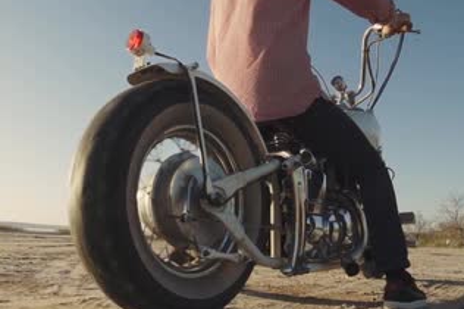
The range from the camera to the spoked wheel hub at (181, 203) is 5.0 feet.
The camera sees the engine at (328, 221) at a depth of 6.7 feet.
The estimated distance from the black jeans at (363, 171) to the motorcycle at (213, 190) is 2.4 feet.
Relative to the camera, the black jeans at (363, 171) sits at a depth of 6.4 feet.
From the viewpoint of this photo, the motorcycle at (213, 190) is 4.9 feet away.
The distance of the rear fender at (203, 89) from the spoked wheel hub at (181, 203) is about 1.2 feet.
